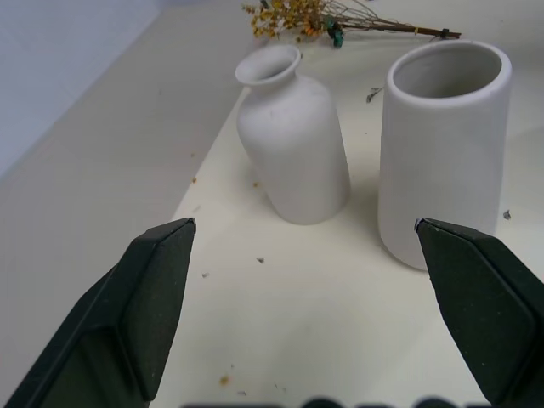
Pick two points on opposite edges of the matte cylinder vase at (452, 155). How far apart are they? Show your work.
True size ≈ 6.0 cm
Edge pixels: (381, 149), (502, 160)
Size in the image = √((502 − 381)² + (160 − 149)²) = 121 px
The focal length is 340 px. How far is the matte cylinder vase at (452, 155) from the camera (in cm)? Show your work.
Depth = focal length × true size ÷ size in the image = 340 × 6.0 ÷ 121 = 16.9 cm
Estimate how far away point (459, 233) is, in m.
0.081
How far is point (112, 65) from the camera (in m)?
0.683
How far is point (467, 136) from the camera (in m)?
0.150
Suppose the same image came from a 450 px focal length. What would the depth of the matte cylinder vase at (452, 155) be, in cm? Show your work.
Depth = focal length × true size ÷ size in the image = 450 × 6.0 ÷ 121 = 22.3 cm
